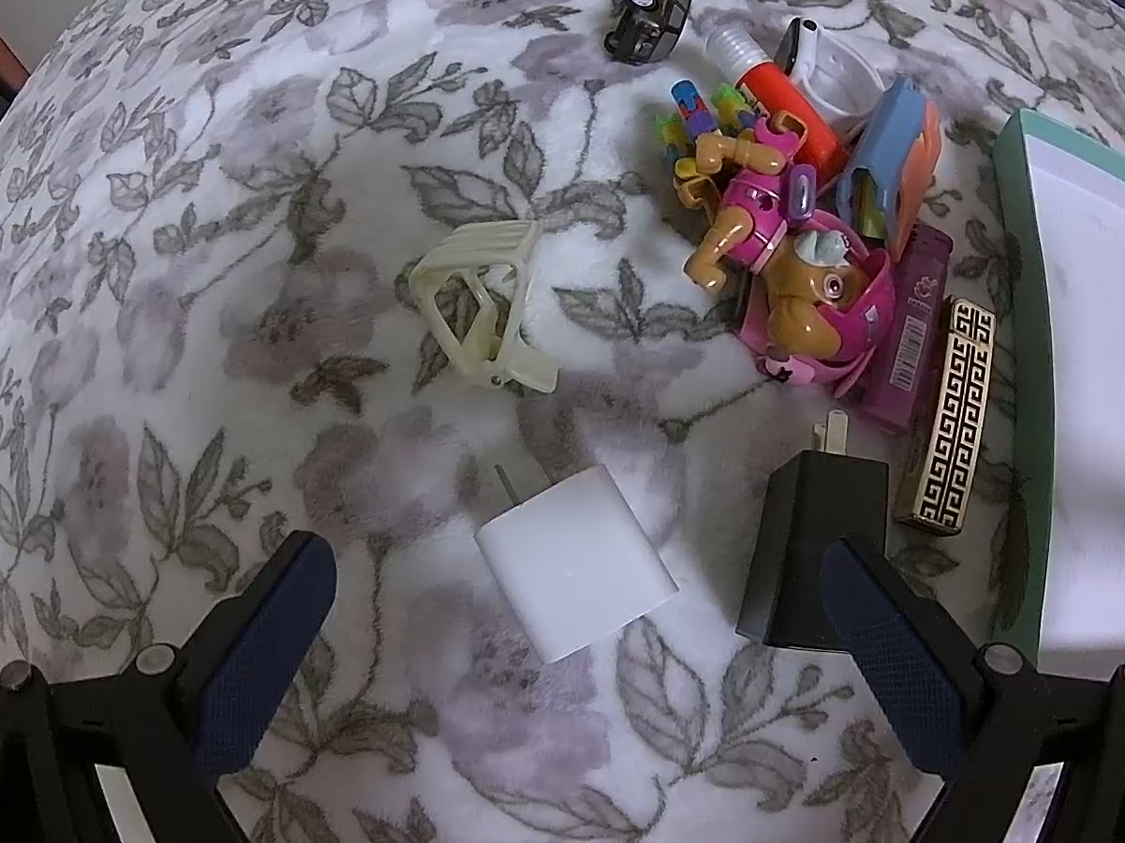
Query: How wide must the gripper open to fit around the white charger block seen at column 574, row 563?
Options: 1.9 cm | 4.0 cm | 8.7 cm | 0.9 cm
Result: 4.0 cm
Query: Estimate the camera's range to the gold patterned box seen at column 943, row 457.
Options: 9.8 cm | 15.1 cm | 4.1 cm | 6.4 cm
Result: 15.1 cm
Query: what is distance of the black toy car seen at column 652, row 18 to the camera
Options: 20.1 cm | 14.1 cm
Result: 20.1 cm
